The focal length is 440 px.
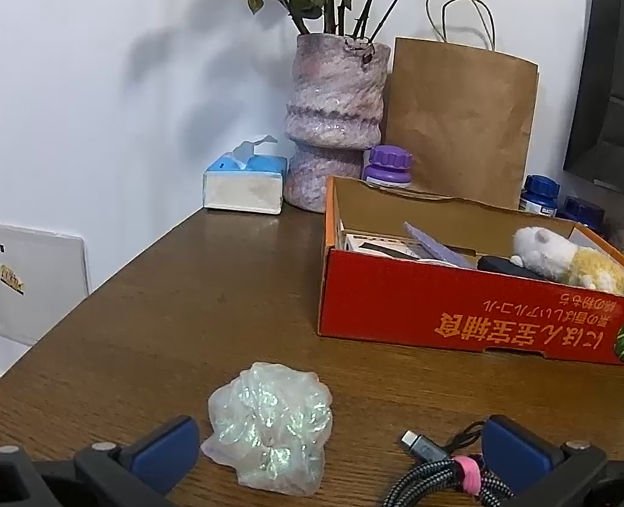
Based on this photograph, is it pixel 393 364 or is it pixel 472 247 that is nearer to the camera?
pixel 393 364

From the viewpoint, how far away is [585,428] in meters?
0.24

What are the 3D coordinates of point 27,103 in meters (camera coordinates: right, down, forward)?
(-0.582, -0.326, 0.736)

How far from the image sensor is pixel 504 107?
532 millimetres

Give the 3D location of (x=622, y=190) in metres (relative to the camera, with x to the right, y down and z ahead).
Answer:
(0.412, -0.099, 0.487)

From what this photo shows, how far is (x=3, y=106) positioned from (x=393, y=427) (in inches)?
38.34

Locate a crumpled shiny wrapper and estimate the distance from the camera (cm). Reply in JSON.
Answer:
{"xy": [271, 428], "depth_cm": 17.5}

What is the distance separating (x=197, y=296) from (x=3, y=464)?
0.955 feet

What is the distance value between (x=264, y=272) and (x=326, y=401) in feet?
0.75

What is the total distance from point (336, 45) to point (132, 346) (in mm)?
410

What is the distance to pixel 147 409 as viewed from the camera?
0.765ft

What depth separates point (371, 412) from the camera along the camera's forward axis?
252 millimetres

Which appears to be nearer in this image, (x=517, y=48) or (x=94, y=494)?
(x=94, y=494)

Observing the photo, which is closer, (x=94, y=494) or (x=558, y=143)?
(x=94, y=494)

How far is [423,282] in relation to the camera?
11.65 inches

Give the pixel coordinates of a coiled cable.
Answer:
(434, 484)

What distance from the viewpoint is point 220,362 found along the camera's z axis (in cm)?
28.3

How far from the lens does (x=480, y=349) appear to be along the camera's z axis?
0.32 metres

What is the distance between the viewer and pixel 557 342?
31.3 centimetres
